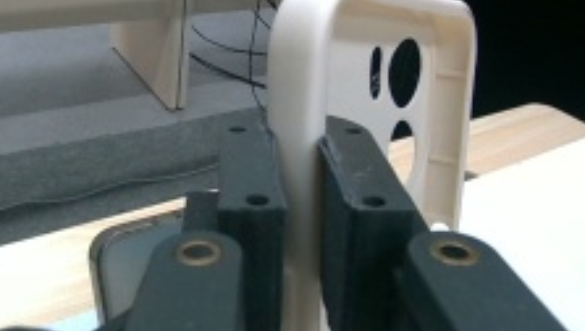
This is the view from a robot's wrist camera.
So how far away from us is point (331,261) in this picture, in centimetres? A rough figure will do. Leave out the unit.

9

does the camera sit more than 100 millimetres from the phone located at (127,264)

yes

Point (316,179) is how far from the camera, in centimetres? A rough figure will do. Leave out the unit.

10

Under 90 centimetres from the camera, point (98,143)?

no

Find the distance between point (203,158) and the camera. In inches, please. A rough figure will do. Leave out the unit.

66

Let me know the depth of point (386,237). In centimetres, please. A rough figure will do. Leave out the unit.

8

